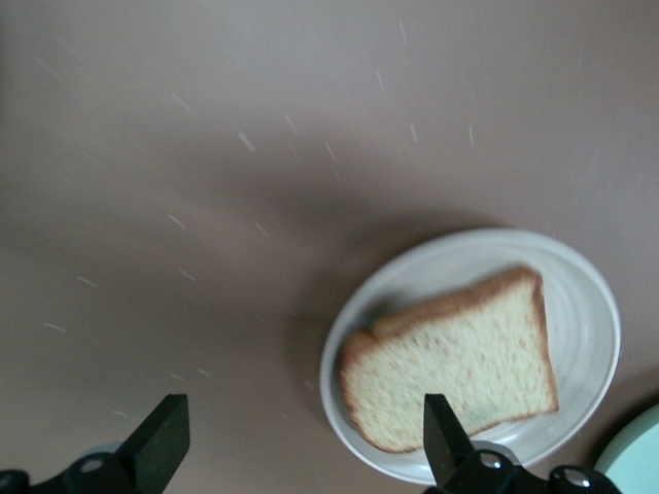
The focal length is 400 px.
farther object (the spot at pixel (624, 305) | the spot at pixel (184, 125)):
spot at pixel (624, 305)
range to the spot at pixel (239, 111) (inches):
9
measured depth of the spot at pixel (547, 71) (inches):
9
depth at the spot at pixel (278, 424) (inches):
12
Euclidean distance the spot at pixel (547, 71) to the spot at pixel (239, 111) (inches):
7
